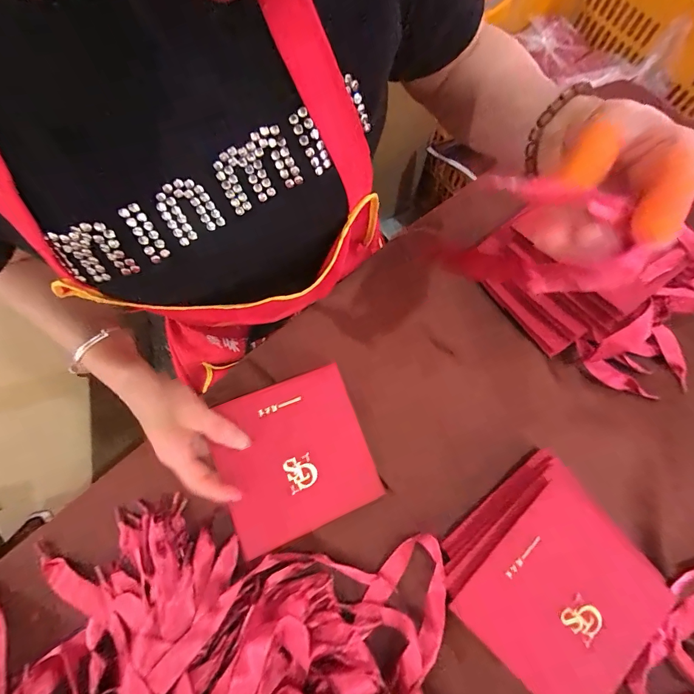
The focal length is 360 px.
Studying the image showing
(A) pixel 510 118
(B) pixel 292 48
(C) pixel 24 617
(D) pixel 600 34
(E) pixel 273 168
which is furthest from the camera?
(D) pixel 600 34

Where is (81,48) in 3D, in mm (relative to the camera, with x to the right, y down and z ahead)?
(-116, -130, 159)

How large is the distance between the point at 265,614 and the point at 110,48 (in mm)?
400

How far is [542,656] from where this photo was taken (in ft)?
0.958

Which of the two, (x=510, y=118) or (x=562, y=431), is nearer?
(x=510, y=118)

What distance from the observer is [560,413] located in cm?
37.6

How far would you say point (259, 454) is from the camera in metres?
0.340

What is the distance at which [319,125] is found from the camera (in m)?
0.194

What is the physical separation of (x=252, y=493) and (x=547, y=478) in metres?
0.267

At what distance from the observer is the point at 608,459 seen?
365 mm

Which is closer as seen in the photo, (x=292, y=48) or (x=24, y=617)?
(x=292, y=48)

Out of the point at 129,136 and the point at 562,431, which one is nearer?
the point at 129,136

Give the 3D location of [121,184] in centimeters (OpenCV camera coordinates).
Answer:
(-11.5, -8.3, 18.6)

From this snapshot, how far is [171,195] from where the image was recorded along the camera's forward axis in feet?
0.653

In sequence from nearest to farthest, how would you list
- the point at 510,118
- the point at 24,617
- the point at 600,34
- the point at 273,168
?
the point at 273,168 → the point at 510,118 → the point at 24,617 → the point at 600,34

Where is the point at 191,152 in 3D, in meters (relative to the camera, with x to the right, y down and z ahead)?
(-0.083, -0.104, 0.195)

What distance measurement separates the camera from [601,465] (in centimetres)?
36.3

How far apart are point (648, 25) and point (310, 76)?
1061mm

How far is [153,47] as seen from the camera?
0.550ft

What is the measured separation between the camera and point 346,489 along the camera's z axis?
1.156 ft

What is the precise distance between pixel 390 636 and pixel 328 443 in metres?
0.172

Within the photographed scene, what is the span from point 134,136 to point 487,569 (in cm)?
39.0

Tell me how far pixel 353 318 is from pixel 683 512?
376 mm
